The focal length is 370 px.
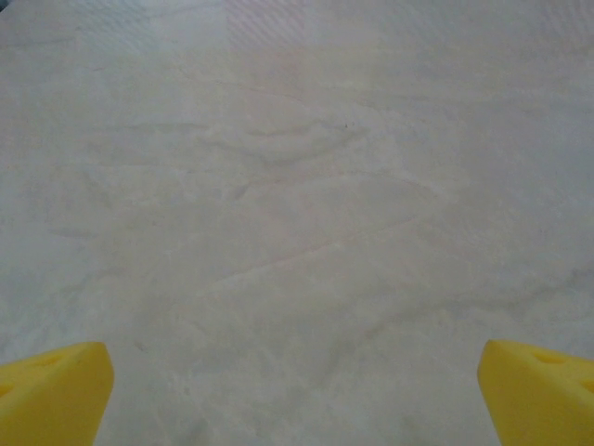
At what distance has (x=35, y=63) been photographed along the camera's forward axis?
28.7 cm

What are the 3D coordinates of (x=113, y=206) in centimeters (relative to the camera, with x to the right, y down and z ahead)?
(-9.4, -0.9, 19.2)

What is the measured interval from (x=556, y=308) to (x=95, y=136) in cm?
26.3

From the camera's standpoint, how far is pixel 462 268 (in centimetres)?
16.1

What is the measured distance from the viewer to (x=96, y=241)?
0.179 metres

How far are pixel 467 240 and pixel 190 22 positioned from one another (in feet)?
0.968

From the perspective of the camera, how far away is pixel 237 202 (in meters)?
0.191

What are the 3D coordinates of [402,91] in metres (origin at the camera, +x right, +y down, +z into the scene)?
(0.075, -0.090, 0.245)

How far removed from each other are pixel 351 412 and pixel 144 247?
0.385 ft

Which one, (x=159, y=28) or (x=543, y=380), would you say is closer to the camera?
(x=543, y=380)

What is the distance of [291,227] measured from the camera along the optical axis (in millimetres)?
179

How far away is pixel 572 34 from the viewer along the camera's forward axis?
11.06 inches

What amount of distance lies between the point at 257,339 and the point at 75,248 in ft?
0.337

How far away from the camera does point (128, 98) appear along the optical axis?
0.253m

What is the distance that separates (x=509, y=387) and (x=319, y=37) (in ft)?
0.935

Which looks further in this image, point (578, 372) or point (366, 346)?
point (366, 346)

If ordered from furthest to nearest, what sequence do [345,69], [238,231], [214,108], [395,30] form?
[395,30] → [345,69] → [214,108] → [238,231]

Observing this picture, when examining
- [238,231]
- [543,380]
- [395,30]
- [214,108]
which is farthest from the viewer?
[395,30]

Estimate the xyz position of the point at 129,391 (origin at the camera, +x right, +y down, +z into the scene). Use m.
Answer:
(-0.061, 0.063, 0.136)

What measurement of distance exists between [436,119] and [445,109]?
0.013 m

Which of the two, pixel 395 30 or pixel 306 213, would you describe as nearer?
pixel 306 213

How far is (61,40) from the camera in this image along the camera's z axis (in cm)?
31.1

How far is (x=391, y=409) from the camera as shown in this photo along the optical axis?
5.07 inches
